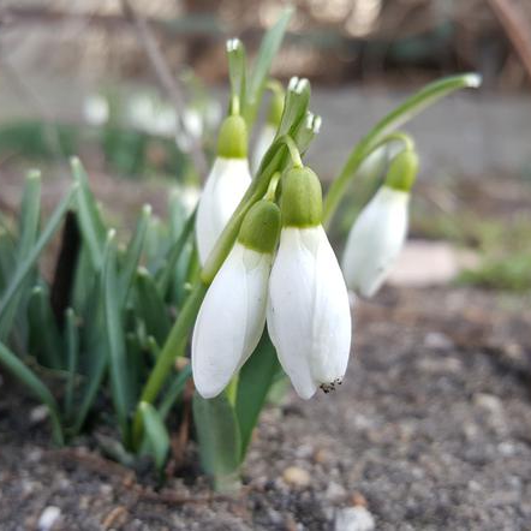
<question>How long is the snowdrop flower at [308, 293], measured along its longest visible side? Answer in cm. Just the number.</question>
<answer>2.6</answer>
<question>Give your best guess for how wide the snowdrop flower at [308, 293] is. Answer in cm. Just the number.</question>
<answer>0.9</answer>
<question>distance from camera to the green stem at [206, 280]? Answer in cm. Just the number.</question>
<answer>14.9</answer>
<question>Say the depth of the snowdrop flower at [308, 293]. Answer in cm. Just the number.</question>
<answer>13.8</answer>
